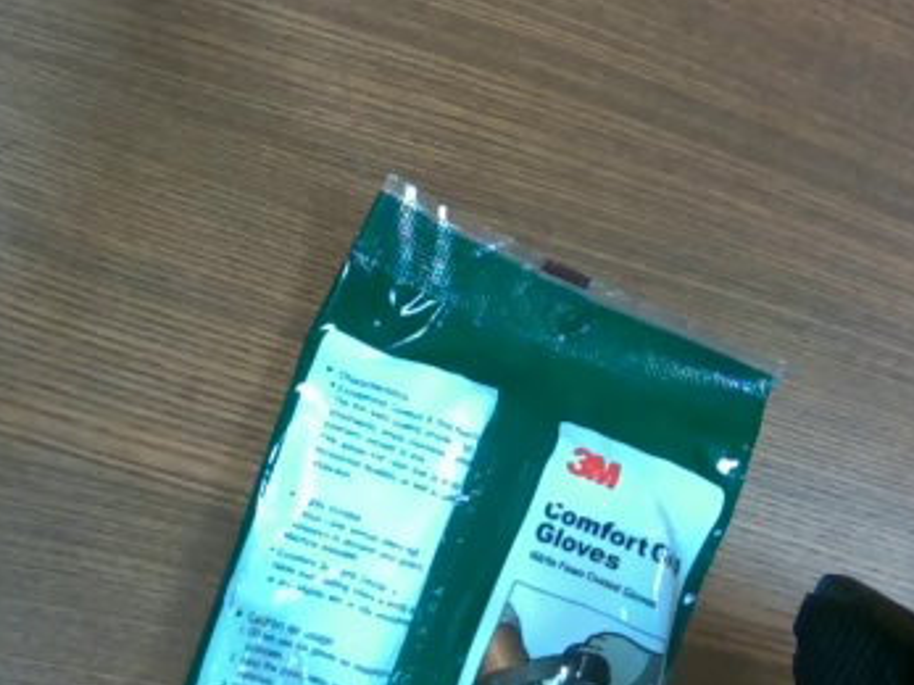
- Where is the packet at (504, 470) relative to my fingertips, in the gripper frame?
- 0.043 m right, 0.067 m down and 0.125 m forward
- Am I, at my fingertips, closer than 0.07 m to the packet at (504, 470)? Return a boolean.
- False
